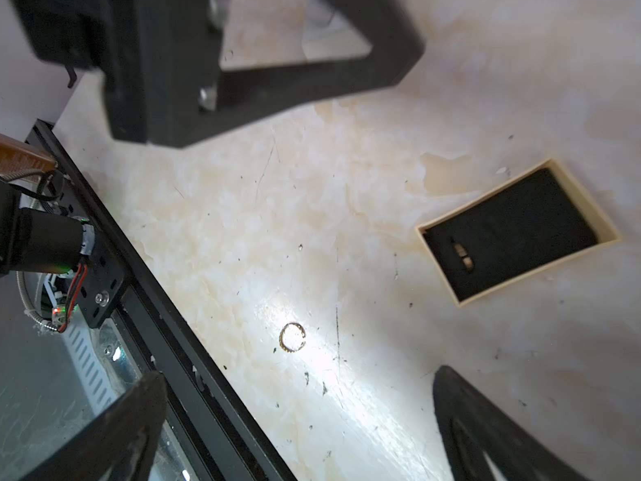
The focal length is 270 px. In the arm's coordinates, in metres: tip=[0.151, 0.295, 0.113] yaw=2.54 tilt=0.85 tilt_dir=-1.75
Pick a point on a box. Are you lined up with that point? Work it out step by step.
Box: pixel (536, 222)
Going straight down, the gripper lands at: (366, 353)
Offset right in the image: about 0.101 m
Offset up in the image: about 0.069 m
Image right, in the arm's axes = (cos(yaw), sin(yaw)) = (cos(2.54), sin(2.54)) = (-0.824, 0.566)
Image up, in the arm's axes = (-sin(yaw), cos(yaw)) = (-0.566, -0.824)
Move = offset right * image right + offset up * image up = 0.101 * (-0.824, 0.566) + 0.069 * (-0.566, -0.824) = (-0.122, 0.000) m
Goal = tip + move = (0.151, 0.295) + (-0.122, 0.000) = (0.029, 0.295) m
Length of the move = sqrt((-0.122)^2 + 0.000^2) = 0.122 m
Lined up (within 0.02 m)? 0.122 >= 0.02, so no
